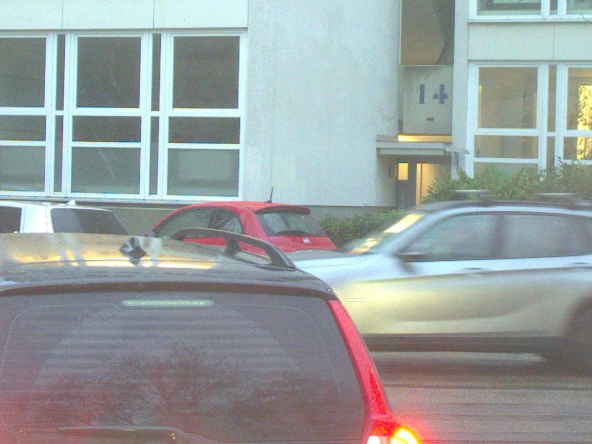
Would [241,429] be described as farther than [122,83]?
No

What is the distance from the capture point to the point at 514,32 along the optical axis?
3497cm

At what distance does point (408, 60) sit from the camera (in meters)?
36.2

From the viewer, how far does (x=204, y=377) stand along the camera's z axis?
202 inches

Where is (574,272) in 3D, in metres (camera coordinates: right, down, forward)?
(2.42, 0.43, 15.35)

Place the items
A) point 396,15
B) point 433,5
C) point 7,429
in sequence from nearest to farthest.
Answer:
point 7,429
point 396,15
point 433,5

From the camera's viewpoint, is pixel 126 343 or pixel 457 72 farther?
pixel 457 72

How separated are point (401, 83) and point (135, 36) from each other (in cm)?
740

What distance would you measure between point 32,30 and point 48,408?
26478mm

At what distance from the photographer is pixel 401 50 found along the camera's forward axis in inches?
1405

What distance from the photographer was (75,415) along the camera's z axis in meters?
5.01

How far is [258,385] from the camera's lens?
5150 millimetres

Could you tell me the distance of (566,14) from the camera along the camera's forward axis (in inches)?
1371

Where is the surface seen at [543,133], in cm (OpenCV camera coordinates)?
(489, -174, 3484)

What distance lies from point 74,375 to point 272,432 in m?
0.59

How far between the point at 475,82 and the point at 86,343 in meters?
30.7

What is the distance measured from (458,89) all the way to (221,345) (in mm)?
31481

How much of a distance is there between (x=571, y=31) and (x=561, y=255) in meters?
19.7

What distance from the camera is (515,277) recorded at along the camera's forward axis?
15.2 meters

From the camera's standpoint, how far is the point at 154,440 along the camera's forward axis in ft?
16.5

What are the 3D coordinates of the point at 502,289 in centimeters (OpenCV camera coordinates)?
(179, 58, 1525)

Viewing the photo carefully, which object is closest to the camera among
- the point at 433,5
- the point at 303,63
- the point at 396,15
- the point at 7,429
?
the point at 7,429

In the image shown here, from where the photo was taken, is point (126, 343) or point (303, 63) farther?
point (303, 63)
